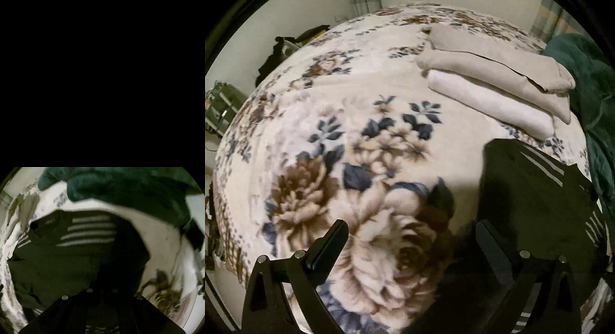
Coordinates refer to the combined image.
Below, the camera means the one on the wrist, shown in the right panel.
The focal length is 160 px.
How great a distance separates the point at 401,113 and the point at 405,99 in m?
0.034

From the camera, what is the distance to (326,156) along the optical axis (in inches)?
9.14

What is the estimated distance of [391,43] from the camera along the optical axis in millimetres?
354

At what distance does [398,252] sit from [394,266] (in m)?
0.021

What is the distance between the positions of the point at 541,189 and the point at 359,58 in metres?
0.498

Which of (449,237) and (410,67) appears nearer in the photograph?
(449,237)

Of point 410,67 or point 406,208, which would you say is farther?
point 410,67

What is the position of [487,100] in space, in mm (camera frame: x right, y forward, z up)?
(135, 237, 131)

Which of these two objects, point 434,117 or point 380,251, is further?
point 434,117

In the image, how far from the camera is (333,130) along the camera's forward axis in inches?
9.84

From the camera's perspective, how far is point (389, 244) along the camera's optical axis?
0.628 ft

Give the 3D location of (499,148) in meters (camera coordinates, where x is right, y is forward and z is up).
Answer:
(0.138, 0.217, 0.041)

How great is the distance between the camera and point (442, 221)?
20.4cm

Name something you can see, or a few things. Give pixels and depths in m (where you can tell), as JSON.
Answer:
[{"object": "rack", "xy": [220, 102]}, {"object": "floral blanket", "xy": [349, 134], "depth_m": 0.247}, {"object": "dark green blanket", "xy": [589, 85]}]

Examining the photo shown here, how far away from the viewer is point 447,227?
0.201 m

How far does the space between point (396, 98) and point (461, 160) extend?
166 millimetres

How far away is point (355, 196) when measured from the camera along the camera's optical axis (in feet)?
0.691

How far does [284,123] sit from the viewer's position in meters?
0.265
